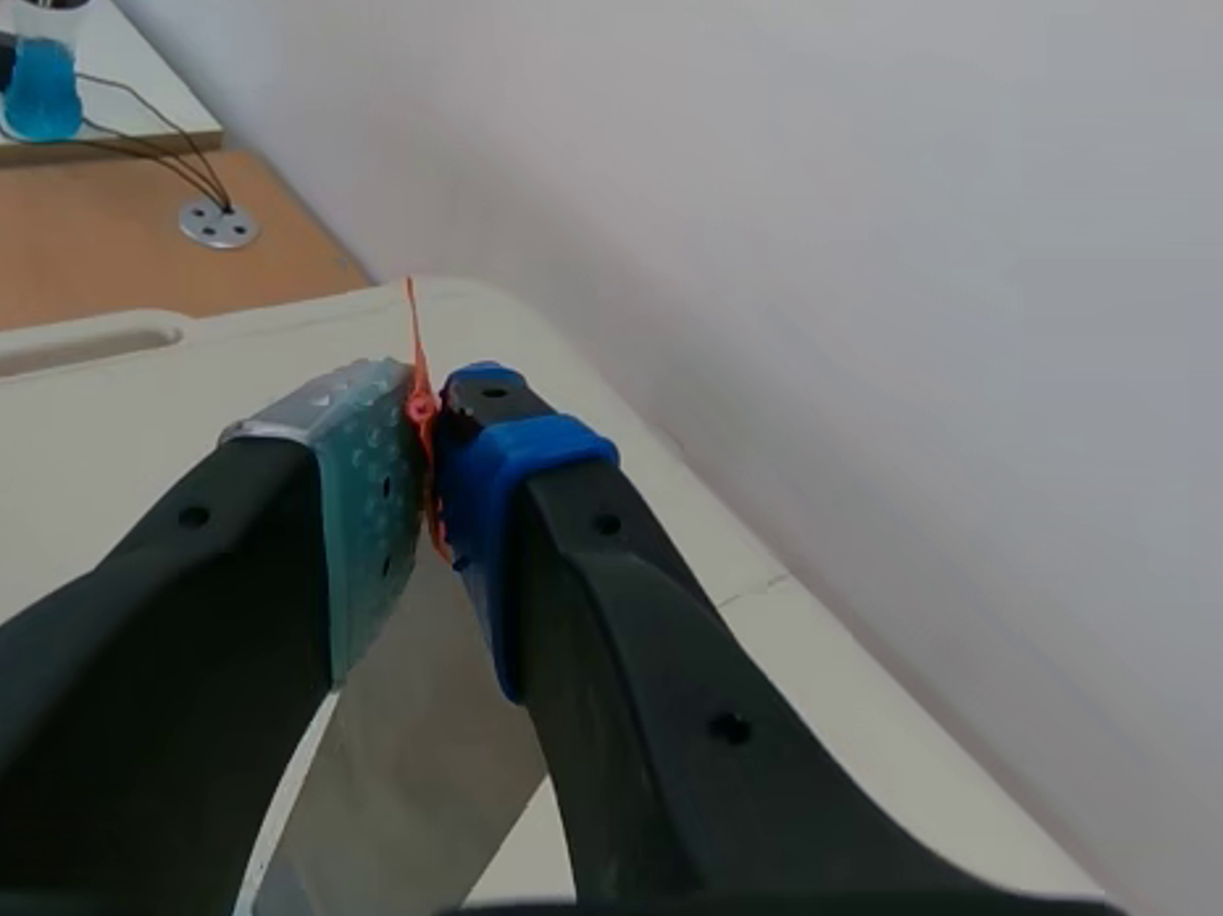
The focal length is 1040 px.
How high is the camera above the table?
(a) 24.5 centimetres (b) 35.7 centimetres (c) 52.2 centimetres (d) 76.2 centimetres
b
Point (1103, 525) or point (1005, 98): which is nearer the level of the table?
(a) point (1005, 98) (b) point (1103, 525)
b
